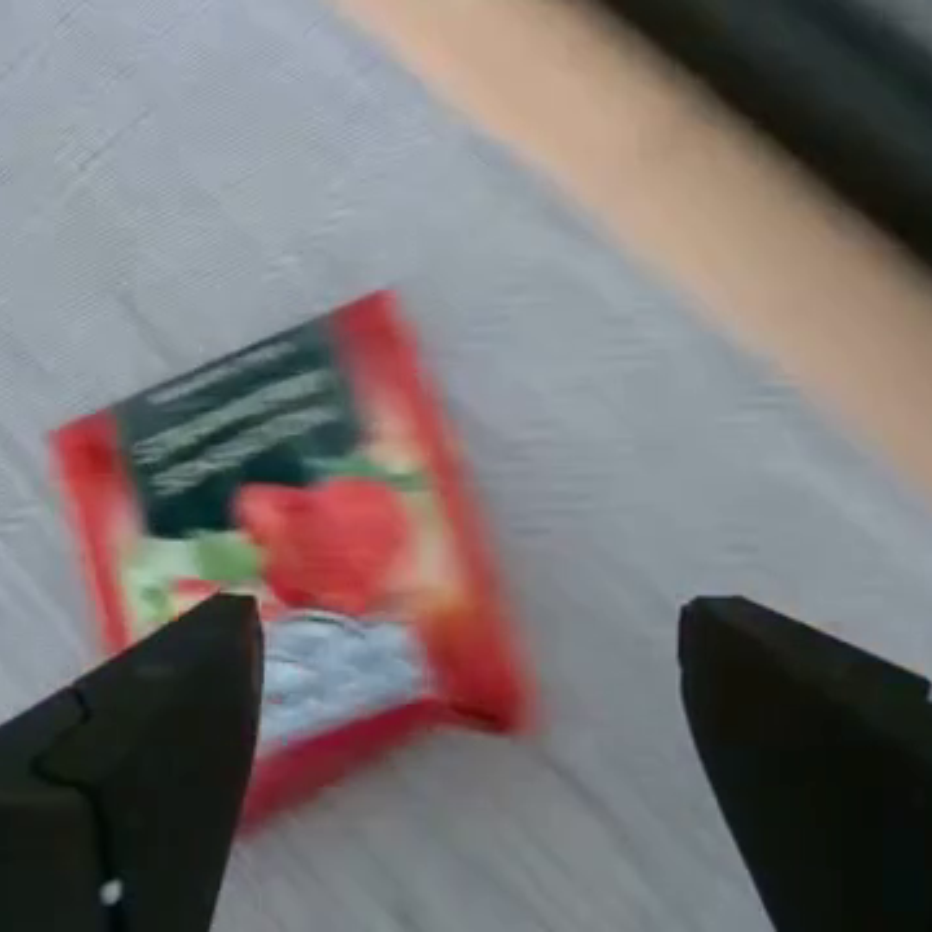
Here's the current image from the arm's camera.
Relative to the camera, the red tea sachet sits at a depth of 13.1 centimeters.
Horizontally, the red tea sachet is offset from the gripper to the left.
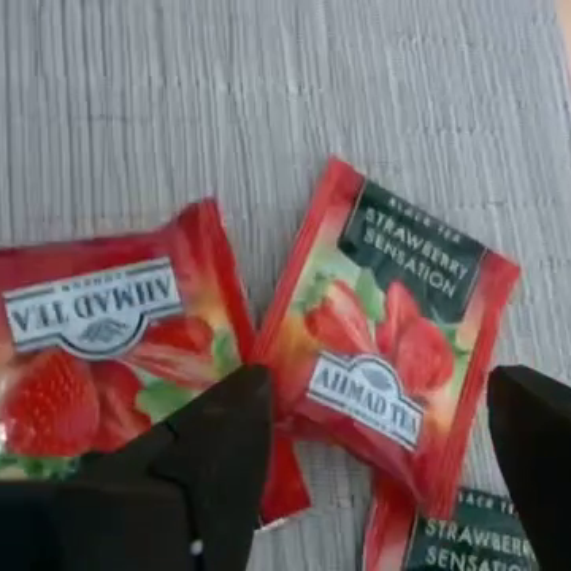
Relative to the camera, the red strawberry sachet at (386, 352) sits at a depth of 12.9 centimeters.
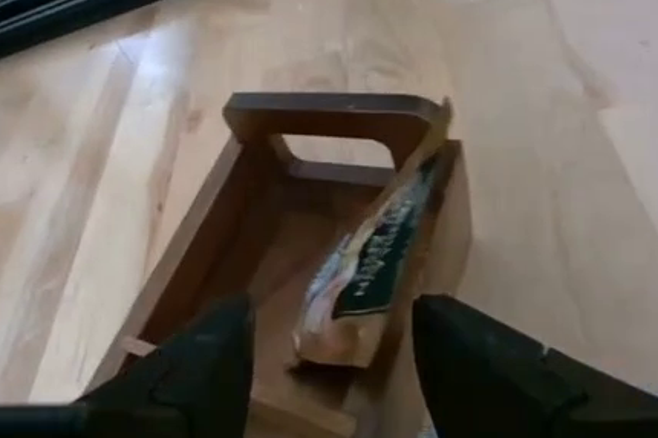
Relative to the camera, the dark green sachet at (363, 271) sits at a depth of 10.7 centimeters.
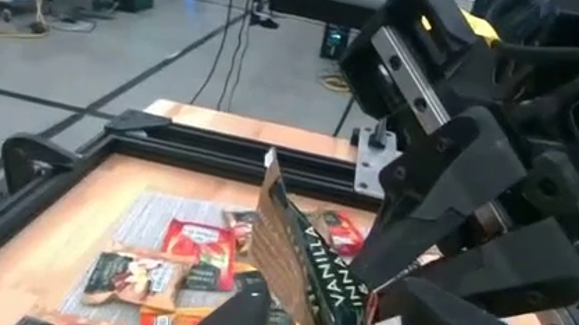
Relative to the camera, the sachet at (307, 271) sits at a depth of 14.0 centimeters.
